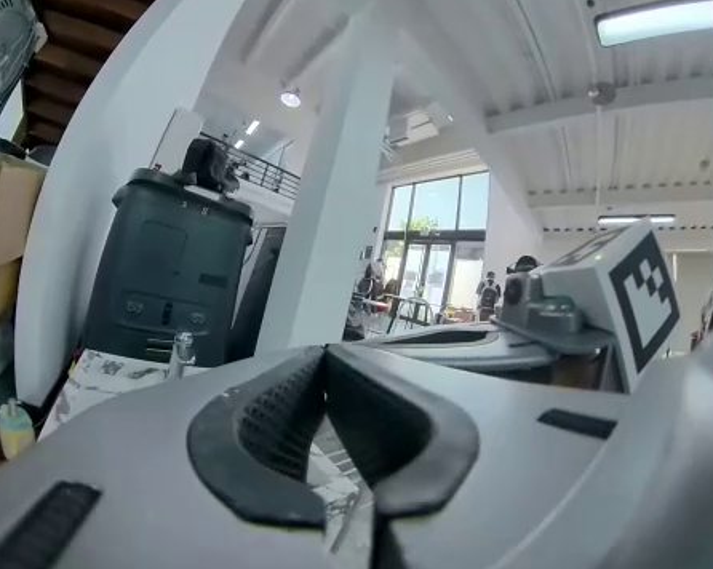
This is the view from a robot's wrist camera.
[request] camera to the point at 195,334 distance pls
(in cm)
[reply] 81.2 centimeters.
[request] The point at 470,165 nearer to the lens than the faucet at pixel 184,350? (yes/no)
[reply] No.
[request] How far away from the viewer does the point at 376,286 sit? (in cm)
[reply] 660.5 centimeters.
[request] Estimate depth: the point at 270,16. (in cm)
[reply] 228.3 centimeters.
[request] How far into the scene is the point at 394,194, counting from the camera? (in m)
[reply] 7.320 meters.
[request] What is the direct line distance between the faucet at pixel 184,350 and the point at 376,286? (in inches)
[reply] 244.6 inches.
